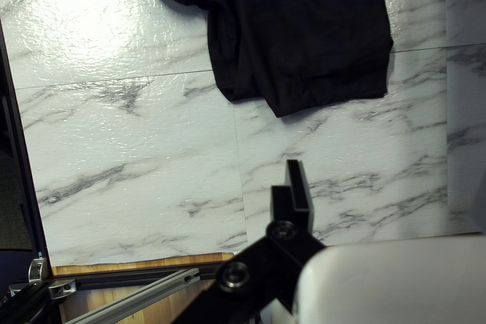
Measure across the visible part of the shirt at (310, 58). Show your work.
True span ~ 24.8 cm
Edges: (210, 58), (389, 58)
Apparent span = 389 - 210 = 179 px
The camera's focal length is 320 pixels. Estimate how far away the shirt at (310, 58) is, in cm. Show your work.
Depth = focal length * true span / apparent span = 320 * 24.8 / 179 = 44.3 cm
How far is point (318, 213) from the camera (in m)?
0.488
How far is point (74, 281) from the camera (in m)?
0.486
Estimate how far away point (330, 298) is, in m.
0.068
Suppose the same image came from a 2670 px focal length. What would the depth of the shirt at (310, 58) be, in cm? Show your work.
Depth = focal length * true span / apparent span = 2670 * 24.8 / 179 = 369.9 cm
